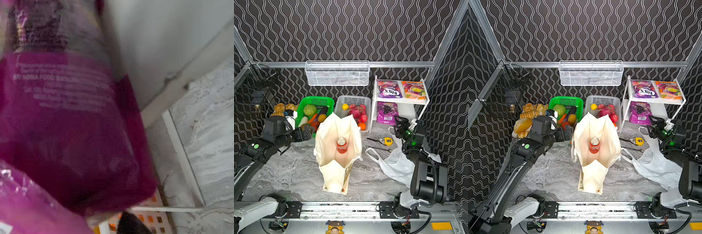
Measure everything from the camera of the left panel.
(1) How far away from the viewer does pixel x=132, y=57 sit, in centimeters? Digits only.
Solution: 12.4
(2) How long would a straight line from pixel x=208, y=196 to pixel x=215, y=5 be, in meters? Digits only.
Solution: 0.248
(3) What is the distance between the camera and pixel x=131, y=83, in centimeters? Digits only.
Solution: 12.3
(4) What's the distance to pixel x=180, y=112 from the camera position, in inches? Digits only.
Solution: 13.4
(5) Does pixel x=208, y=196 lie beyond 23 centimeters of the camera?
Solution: Yes.
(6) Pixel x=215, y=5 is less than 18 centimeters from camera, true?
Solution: Yes.
